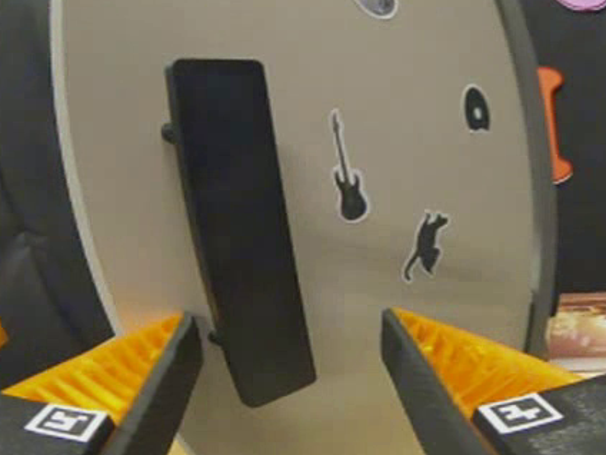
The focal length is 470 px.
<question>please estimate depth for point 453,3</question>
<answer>26.0cm</answer>
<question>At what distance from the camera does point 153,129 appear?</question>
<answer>14.3cm</answer>
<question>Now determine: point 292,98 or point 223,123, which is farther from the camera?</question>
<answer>Point 292,98</answer>
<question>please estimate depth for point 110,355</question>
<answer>11.9cm</answer>
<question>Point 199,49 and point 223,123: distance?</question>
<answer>3.5cm</answer>
